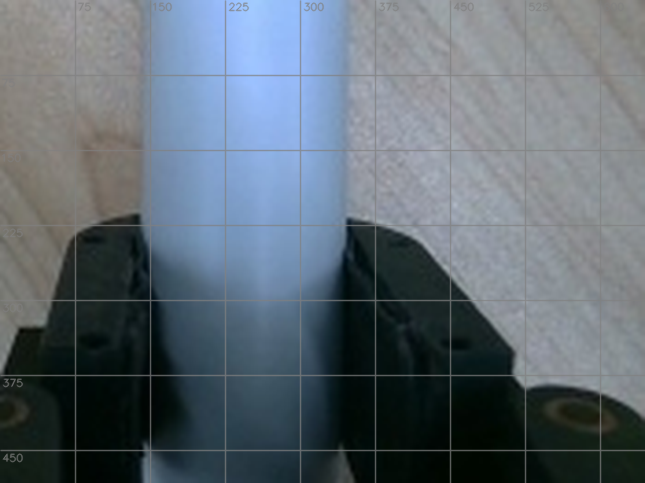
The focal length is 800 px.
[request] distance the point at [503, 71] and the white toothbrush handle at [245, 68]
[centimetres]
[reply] 4.6 centimetres.
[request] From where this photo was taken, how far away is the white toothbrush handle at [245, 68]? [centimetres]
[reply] 8.1 centimetres.
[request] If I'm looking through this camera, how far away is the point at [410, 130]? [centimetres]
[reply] 11.3 centimetres.
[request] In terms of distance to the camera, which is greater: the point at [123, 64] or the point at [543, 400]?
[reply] The point at [123, 64].
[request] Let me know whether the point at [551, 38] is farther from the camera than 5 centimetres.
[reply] Yes.
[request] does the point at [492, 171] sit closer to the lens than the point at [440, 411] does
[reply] No.
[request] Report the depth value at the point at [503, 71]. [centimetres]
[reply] 11.4 centimetres.
